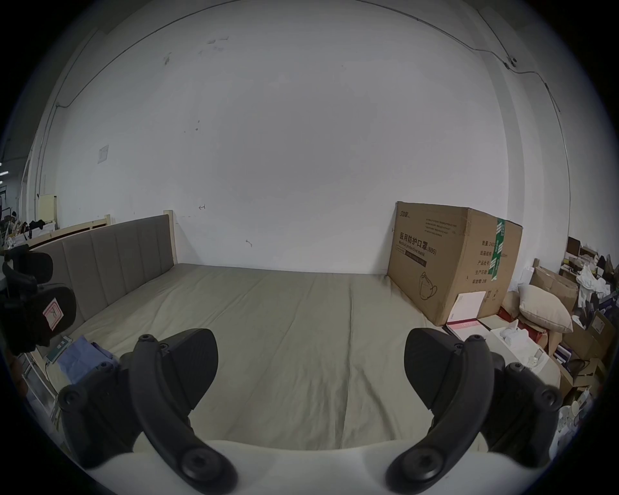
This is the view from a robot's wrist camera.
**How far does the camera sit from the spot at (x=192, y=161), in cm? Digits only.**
96.3

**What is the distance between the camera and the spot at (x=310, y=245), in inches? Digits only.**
44.4

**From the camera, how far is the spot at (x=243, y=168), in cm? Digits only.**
99.7

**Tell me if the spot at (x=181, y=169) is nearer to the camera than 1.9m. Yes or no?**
Yes.

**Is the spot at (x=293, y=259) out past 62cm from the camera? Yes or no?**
Yes.

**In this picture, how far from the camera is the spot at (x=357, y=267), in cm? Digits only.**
117.3

